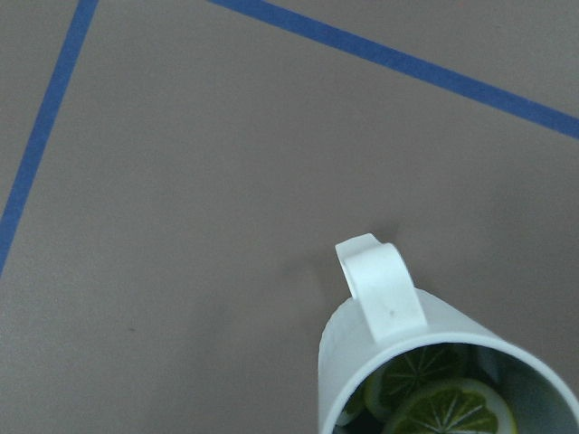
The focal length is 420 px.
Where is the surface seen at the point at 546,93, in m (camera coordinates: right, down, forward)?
(0.132, -0.064, 0.214)

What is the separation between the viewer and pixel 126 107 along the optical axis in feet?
0.743

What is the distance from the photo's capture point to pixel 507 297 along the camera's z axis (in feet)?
0.720

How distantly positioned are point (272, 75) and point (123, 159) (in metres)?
0.092

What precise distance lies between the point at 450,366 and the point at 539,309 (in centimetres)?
9.0

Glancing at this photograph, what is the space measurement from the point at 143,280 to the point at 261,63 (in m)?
0.133

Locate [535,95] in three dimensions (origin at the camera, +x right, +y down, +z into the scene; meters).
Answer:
(0.126, -0.063, 0.215)

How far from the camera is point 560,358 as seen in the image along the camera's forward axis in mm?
219

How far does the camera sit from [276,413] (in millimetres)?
228

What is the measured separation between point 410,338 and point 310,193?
0.103 m

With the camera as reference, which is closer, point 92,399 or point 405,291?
point 405,291

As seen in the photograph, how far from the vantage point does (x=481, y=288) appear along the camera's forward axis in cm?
22.0

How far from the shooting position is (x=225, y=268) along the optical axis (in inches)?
8.93

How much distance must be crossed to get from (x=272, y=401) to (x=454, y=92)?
0.190m

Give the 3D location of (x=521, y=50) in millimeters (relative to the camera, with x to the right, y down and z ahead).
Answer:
(119, -87, 214)

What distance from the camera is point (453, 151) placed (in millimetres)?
218

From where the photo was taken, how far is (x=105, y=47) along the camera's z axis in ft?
0.740

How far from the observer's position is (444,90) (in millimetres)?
217

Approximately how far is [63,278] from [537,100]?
0.269 m

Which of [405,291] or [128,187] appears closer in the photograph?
[405,291]
